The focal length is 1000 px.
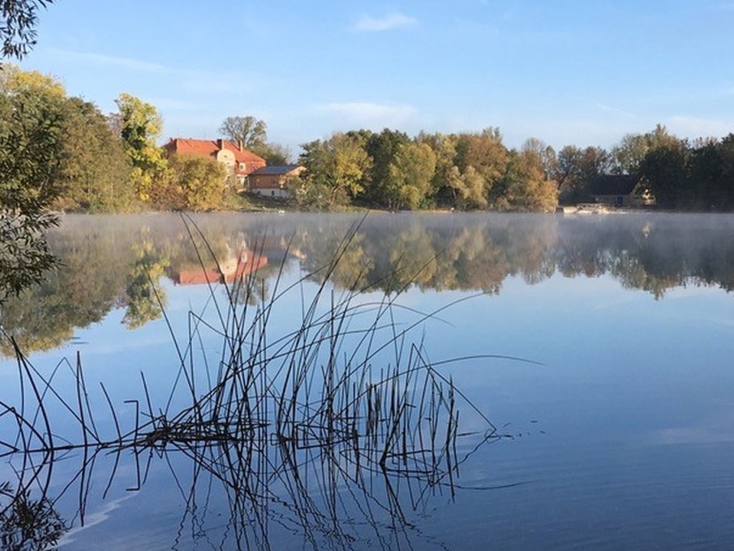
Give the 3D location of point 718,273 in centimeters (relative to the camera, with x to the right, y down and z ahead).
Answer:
(640, -4, 1759)

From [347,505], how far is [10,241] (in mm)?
3208

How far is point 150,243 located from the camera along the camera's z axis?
29979 millimetres

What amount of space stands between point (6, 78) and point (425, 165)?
2913 cm

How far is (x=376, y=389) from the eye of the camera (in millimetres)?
6117

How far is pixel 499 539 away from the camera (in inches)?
164

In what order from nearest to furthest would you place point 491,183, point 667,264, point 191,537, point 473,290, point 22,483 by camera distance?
point 191,537, point 22,483, point 473,290, point 667,264, point 491,183

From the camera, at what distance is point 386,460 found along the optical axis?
546cm

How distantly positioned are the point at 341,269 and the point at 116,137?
3363cm

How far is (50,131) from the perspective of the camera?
22.4 feet

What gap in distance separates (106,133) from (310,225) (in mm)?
11880

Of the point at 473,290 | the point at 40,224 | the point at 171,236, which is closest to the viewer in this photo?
the point at 40,224

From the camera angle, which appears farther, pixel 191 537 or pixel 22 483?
pixel 22 483

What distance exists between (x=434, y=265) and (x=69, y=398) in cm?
1293

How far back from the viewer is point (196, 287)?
53.7 feet

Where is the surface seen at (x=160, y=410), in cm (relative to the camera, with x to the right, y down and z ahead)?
(-134, 89, 689)

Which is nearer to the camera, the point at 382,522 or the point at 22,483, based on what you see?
the point at 382,522

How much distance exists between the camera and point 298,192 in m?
66.5

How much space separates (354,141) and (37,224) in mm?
63170

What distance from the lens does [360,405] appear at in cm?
655

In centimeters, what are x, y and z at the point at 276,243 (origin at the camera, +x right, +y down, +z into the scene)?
(-248, -89, 2894)

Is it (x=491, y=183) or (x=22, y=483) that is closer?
(x=22, y=483)

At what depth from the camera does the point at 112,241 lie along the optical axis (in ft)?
100.0
